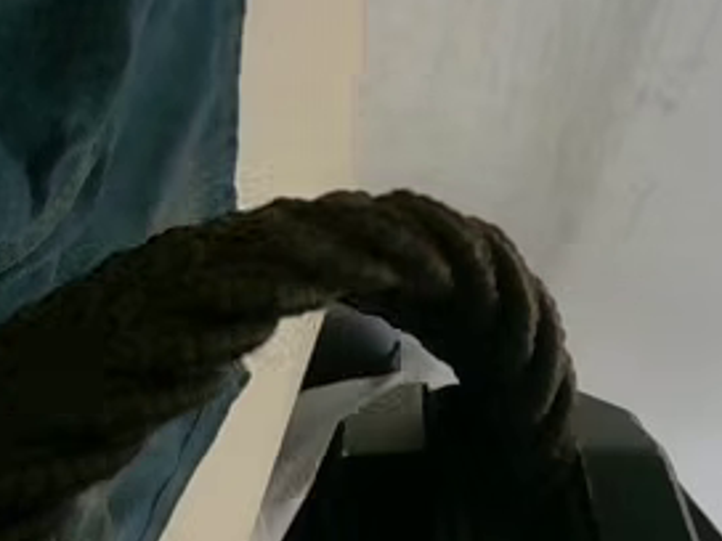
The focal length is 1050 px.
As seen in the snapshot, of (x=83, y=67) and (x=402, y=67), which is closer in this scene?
(x=83, y=67)

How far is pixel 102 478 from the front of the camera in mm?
68

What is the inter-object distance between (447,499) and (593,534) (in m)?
0.010

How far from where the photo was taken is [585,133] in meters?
0.738

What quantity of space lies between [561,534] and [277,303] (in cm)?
2.5

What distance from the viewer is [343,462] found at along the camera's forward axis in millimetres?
74

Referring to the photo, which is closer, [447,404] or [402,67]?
[447,404]

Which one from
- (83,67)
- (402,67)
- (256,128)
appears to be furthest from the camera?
(402,67)

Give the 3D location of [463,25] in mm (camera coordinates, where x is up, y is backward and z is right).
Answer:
(152, -664, 63)

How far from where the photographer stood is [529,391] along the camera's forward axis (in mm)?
73

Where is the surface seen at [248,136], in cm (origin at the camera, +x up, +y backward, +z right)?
(5.9, -47.4, -5.0)

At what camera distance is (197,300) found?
68mm

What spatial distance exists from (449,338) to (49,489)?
28mm

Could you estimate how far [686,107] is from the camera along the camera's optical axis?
2.297 feet

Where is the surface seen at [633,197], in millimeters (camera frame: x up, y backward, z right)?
(55, -776, 201)

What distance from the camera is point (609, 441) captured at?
2.97 inches

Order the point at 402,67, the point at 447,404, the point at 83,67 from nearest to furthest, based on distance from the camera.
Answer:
the point at 447,404, the point at 83,67, the point at 402,67

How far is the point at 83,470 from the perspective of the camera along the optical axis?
66 mm

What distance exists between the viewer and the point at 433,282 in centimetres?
7.1

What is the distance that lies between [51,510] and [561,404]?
0.035 meters

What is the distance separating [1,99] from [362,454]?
20.1cm

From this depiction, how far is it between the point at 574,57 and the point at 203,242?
2.124 ft
